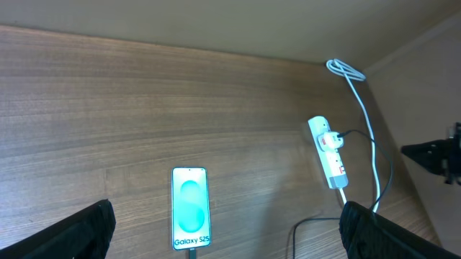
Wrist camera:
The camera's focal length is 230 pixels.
Prompt: Which way to the phone from the tool tip, left or right?
Response: That's left.

Prompt: Camera distance of the phone?
Response: Roughly 0.423 meters from the viewpoint.

